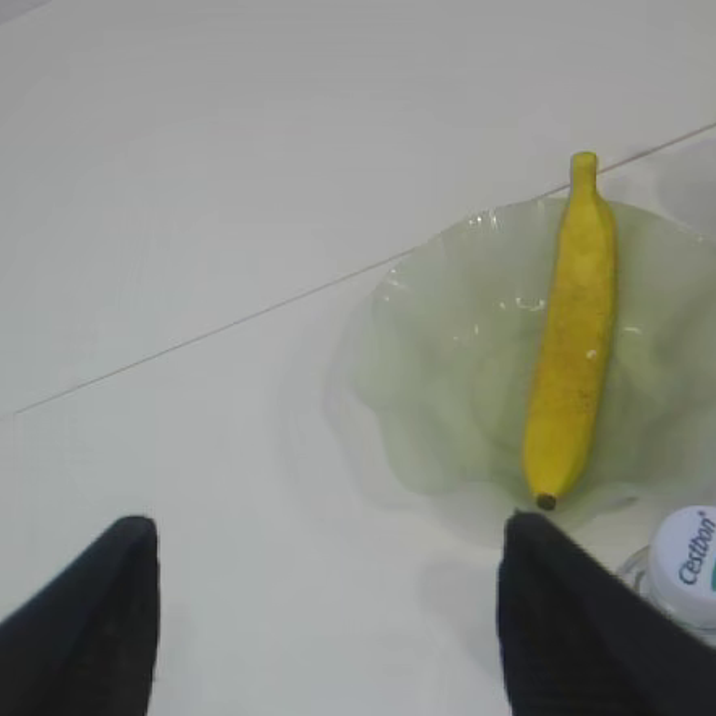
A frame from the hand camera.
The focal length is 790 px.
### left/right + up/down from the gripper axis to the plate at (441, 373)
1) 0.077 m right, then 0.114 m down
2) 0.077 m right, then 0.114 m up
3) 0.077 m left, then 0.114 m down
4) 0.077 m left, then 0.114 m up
1

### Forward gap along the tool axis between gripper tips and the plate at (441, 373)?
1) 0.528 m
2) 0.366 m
2

